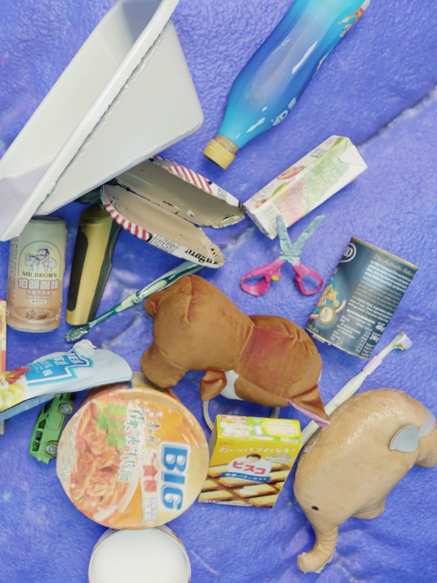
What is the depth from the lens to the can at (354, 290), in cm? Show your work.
Edges: (385, 251), (334, 346)
Physical size across the view: about 11.4 cm
Size in the image = sqrt((385 - 334)^2 + (346 - 251)^2) = 108 px
Focal length: about 740 px
Depth = focal length * physical size / size in the image = 740 * 11.4 / 108 = 78.1 cm
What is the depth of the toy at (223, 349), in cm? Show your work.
Edges: (146, 301), (328, 423)
Physical size across the view: about 22.4 cm
Size in the image = sqrt((328 - 146)^2 + (423 - 301)^2) = 219 px
Depth = focal length * physical size / size in the image = 740 * 22.4 / 219 = 75.7 cm
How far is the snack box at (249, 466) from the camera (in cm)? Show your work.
Edges: (211, 447), (301, 447)
Physical size across the view: about 9.6 cm
Size in the image = 301 - 211 = 90 px
Depth = focal length * physical size / size in the image = 740 * 9.6 / 90 = 78.9 cm
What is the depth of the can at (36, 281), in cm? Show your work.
Edges: (40, 217), (32, 332)
Physical size across the view: about 12.0 cm
Size in the image = sqrt((40 - 32)^2 + (332 - 217)^2) = 115 px
Depth = focal length * physical size / size in the image = 740 * 12.0 / 115 = 77.2 cm
